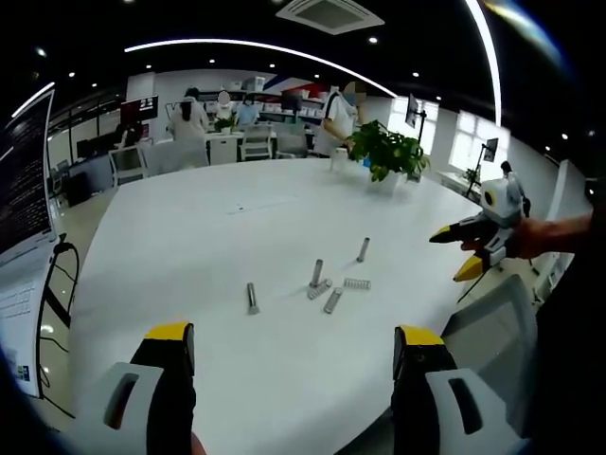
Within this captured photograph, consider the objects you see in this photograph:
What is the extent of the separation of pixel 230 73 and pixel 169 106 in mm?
1918

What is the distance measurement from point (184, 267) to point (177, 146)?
1.101m

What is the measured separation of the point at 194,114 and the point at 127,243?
2.204m

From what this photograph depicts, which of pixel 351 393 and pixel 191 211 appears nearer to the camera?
pixel 351 393

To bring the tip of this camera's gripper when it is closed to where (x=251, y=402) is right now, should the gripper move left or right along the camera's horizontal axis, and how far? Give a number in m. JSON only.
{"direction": "left", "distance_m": 0.060}

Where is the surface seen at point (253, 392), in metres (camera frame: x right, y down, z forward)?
(-0.055, 0.191, 0.185)

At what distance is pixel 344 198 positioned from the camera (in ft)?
2.466

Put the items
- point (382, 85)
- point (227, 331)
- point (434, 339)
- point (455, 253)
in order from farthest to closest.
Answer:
point (382, 85) > point (455, 253) > point (227, 331) > point (434, 339)

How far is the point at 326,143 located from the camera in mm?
1672

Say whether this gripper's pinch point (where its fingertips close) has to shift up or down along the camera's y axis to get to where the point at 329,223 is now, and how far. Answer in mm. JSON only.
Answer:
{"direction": "up", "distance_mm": 95}

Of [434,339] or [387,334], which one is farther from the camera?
[387,334]

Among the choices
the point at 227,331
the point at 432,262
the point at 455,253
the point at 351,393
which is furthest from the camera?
the point at 455,253

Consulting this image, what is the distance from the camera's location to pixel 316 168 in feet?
3.690

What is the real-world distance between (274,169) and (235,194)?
1.335 feet

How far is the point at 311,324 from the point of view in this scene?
28.5 cm

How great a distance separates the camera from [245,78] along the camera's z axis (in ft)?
14.101

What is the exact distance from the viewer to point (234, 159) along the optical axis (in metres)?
2.775

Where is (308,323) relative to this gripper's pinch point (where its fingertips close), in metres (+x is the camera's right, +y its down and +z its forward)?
(0.011, 0.075, 0.171)

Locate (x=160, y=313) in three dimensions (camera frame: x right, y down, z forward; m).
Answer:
(-0.224, 0.125, 0.252)

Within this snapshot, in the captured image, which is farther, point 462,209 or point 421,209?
point 462,209

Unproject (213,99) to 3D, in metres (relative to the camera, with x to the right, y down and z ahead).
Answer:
(-2.302, -3.718, 4.153)

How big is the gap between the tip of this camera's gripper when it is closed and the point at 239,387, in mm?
166

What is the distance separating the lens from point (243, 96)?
457.0cm

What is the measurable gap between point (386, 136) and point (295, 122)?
3.657 meters

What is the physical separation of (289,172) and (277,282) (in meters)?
0.753

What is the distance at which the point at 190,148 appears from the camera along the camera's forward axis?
112.9 cm

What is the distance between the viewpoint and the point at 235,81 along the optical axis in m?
4.213
